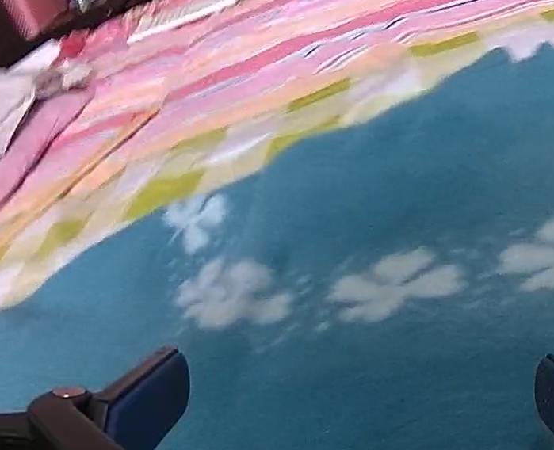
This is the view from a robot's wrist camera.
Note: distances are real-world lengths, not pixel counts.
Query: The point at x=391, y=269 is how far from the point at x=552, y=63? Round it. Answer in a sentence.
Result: A string stretched from the point at x=552, y=63 to the point at x=391, y=269 would measure 17cm.
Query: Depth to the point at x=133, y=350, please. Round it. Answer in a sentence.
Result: Along the camera's viewing axis, the point at x=133, y=350 is 27cm out.
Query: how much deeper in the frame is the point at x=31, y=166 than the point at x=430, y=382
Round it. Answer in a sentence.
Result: From the camera, the point at x=31, y=166 is more distant than the point at x=430, y=382 by 53cm.
